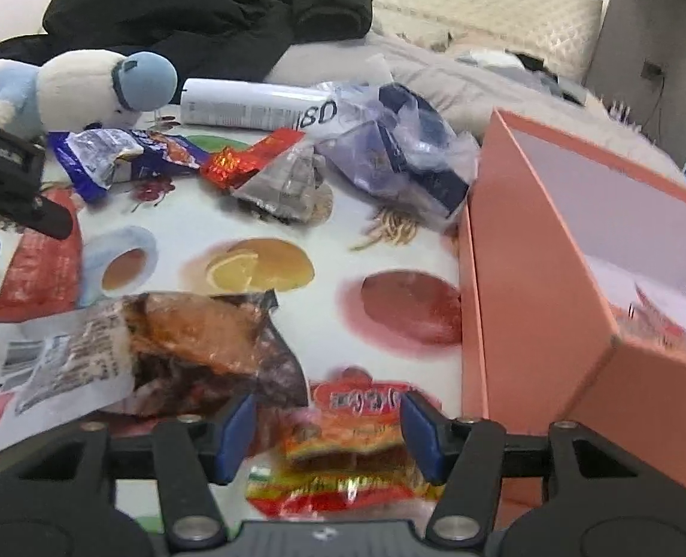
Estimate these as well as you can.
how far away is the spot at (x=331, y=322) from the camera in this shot 10.8 inches
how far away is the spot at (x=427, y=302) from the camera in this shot 12.2 inches
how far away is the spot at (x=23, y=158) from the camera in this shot 5.8 inches
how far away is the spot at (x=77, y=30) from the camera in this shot 20.2 inches
